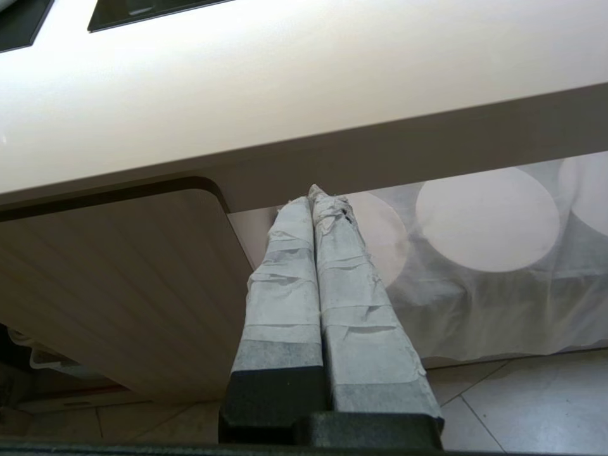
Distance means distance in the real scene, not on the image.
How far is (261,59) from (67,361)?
88.9 cm

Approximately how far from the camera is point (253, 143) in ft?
1.17

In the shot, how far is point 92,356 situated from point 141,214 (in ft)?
1.57

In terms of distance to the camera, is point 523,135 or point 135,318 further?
point 135,318

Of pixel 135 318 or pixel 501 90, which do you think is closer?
pixel 501 90

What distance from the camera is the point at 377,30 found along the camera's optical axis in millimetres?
429

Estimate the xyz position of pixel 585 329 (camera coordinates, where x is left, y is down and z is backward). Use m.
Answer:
(-0.587, 0.213, -0.874)

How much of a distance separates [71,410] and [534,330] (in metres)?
1.21

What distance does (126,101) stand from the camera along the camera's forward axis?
0.42 m

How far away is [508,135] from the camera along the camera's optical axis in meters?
0.39

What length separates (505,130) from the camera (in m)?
0.38

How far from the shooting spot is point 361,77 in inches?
15.27

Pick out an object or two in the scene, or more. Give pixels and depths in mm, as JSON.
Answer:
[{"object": "closed door", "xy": [93, 278], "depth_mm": 506}]

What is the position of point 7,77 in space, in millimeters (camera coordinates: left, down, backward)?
(374, -190, -485)

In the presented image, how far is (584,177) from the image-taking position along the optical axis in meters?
0.80

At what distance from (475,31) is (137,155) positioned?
13.73 inches

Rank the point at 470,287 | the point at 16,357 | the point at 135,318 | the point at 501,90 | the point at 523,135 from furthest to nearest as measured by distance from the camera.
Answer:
the point at 16,357, the point at 470,287, the point at 135,318, the point at 523,135, the point at 501,90

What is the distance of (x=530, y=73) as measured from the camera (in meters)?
0.36
